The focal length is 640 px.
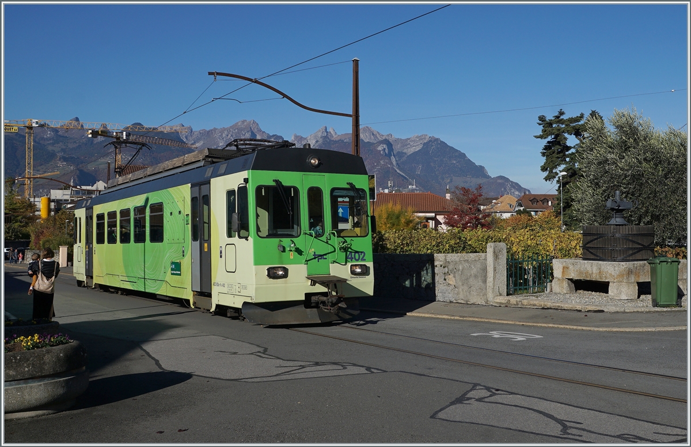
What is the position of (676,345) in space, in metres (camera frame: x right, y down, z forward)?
(5.12, 1.89, 9.94)

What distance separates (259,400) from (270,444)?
1474 mm

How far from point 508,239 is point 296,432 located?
14.6 meters

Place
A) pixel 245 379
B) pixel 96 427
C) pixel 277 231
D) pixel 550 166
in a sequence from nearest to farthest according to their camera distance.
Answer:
pixel 96 427, pixel 245 379, pixel 277 231, pixel 550 166

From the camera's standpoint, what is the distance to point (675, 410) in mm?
6117

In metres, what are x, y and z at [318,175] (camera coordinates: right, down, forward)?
(-0.53, -0.95, 12.63)

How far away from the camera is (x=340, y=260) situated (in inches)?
495

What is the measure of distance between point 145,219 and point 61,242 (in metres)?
39.0

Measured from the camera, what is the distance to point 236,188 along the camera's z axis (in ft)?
39.9

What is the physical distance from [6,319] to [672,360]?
8899 millimetres

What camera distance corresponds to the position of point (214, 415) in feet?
20.0

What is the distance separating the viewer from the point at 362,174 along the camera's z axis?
43.5 feet

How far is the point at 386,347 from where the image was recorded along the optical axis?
10.0 metres

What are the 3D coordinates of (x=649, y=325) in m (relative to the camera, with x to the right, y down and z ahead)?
(5.64, 1.88, 11.91)

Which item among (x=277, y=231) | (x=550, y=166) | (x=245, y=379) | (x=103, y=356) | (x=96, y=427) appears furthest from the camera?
(x=550, y=166)

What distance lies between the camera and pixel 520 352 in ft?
31.3

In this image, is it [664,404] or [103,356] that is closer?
[664,404]

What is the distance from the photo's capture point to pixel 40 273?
497 inches

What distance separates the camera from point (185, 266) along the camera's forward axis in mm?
14414

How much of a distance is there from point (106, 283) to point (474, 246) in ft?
39.0

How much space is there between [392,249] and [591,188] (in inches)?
319

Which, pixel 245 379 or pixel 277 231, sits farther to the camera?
pixel 277 231

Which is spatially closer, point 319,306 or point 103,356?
point 103,356
